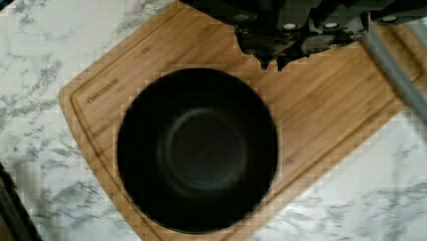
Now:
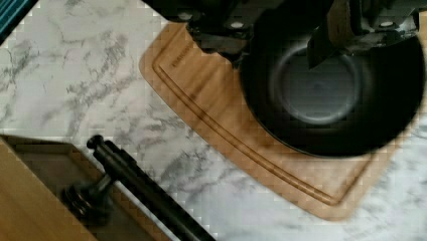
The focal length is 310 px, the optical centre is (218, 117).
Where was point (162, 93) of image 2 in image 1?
[71, 124]
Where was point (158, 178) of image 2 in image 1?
[51, 198]
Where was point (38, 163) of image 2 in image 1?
out of view
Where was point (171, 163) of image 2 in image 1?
[66, 188]
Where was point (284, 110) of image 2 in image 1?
[170, 167]
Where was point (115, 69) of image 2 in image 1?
[44, 90]
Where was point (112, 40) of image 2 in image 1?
[49, 63]
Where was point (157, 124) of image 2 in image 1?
[64, 149]
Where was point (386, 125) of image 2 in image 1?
[236, 207]
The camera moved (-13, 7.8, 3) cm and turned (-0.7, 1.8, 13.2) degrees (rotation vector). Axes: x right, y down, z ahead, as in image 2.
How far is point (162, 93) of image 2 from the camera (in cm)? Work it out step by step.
Same point in image 1: (71, 124)
Lens distortion: small
With the camera's turn undone = (71, 124) rotated by (0.7, -1.8, -13.2) degrees = (64, 155)
Parallax in x = 64 - 162 = -98 px
Pixels from centre = 64 - 218 = -154 px
Depth = (focal length * move right - pixels from centre * move ahead) / parallax = (310 * (-13) - (-154) * 3) / (-98) = (-4030 - (-462)) / (-98) = -3568 / (-98) = 36.4 cm
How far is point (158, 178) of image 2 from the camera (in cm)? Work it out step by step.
Same point in image 1: (51, 198)
Lens distortion: small
With the camera's turn undone = (51, 198) rotated by (0.7, -1.8, -13.2) degrees = (62, 233)
Parallax in x = 62 - 158 = -96 px
Pixels from centre = 62 - 218 = -156 px
Depth = (focal length * move right - pixels from centre * move ahead) / parallax = (310 * (-13) - (-156) * 3) / (-96) = (-4030 - (-468)) / (-96) = -3562 / (-96) = 37.1 cm
